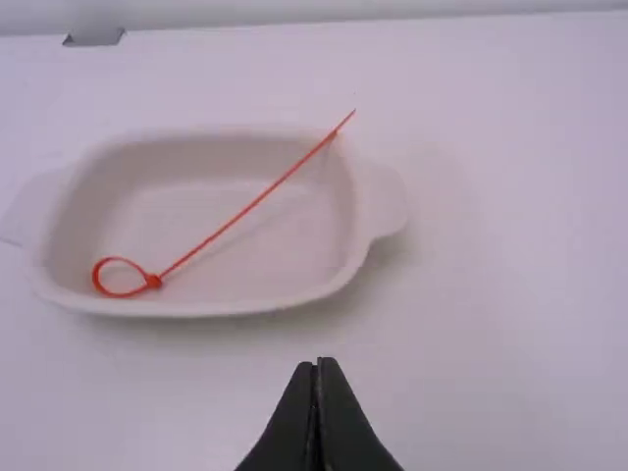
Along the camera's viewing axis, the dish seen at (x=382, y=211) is 22.8 cm out.
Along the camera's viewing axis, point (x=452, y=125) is 33.5 cm out.
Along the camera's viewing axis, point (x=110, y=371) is 21.5 cm out.
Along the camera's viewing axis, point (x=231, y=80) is 38.5 cm out.
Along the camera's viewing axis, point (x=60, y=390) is 21.0 cm out.
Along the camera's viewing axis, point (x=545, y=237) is 26.1 cm out.
